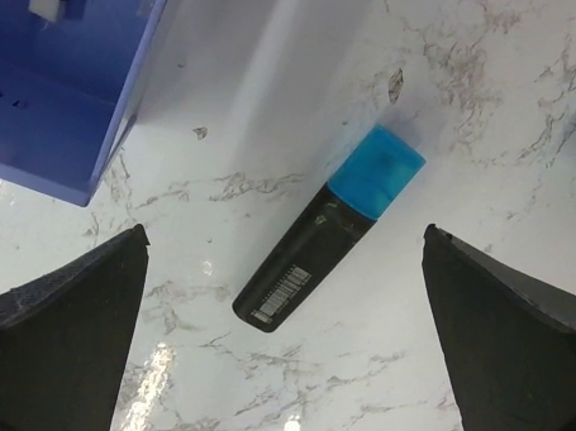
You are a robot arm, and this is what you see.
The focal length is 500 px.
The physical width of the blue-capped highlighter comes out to 0.025 m.
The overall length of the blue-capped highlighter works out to 0.104 m.
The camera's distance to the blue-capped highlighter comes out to 0.195 m.
